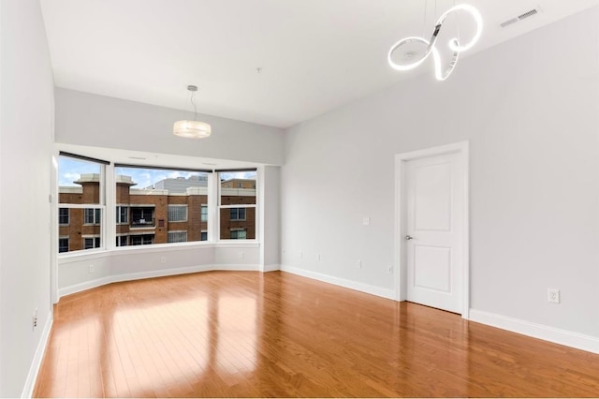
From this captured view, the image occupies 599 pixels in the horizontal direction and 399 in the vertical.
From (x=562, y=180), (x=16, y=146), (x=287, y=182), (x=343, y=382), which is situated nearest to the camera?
(x=16, y=146)

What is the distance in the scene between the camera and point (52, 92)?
13.3 ft

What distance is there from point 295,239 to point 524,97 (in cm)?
446

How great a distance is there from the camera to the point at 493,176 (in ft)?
11.6

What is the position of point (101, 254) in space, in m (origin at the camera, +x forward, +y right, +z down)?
(5.48, -3.46, 0.96)

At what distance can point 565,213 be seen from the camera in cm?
304

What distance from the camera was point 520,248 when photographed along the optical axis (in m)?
3.33

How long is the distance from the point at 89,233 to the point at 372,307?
16.1ft

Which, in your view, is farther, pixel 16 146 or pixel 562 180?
pixel 562 180

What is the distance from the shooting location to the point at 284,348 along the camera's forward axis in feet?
9.55

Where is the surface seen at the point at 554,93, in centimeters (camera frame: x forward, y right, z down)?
(312, 254, -106)

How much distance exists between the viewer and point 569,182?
302 cm

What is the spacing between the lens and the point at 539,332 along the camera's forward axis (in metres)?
3.15

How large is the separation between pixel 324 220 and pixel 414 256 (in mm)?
1827

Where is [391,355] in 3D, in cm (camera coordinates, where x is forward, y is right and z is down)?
(279, 82, 139)

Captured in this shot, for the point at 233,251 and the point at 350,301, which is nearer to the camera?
the point at 350,301

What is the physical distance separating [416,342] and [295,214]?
3812 millimetres

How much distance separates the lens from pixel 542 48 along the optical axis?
3188 mm

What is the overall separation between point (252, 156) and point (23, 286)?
4.55 meters

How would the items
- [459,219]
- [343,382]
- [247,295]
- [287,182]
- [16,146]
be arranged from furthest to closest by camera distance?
[287,182]
[247,295]
[459,219]
[343,382]
[16,146]

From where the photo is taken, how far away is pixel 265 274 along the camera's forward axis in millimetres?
6332

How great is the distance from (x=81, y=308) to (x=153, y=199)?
2724mm

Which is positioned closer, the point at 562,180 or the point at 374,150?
the point at 562,180
